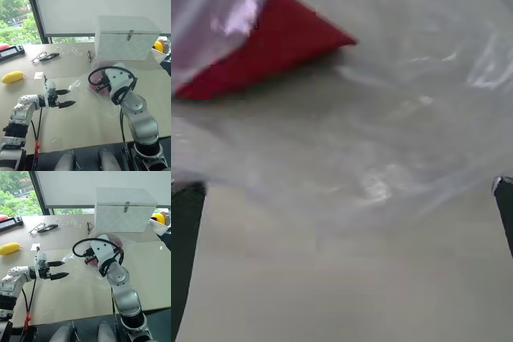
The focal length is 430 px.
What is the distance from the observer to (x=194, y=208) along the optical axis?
0.312ft

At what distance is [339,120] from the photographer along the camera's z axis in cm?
23.2

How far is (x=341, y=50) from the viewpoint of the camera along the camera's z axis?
26.3 centimetres

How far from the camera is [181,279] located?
83 mm
